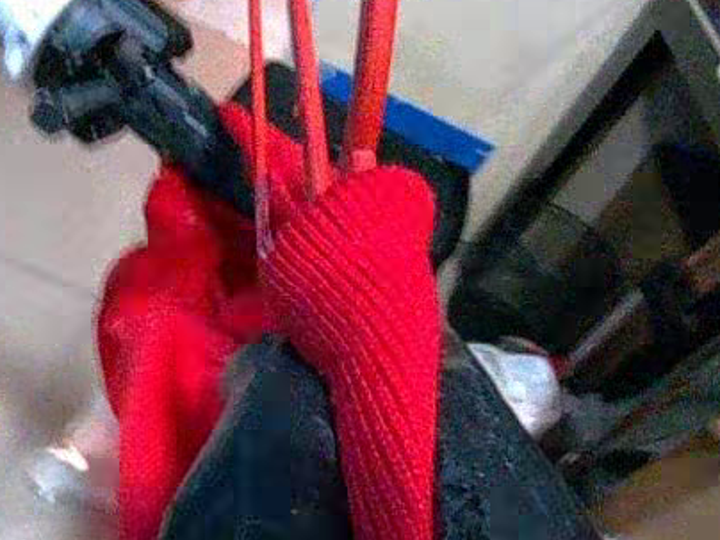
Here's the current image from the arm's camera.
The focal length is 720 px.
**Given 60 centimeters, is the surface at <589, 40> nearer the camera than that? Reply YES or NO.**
NO.

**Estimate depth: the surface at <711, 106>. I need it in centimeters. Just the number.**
94.8

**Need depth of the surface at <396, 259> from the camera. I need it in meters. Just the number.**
0.069

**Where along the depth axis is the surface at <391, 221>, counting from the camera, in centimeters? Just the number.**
7.1

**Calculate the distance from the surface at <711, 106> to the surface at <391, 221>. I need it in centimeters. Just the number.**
100.0

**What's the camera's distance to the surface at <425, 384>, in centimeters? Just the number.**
6.4

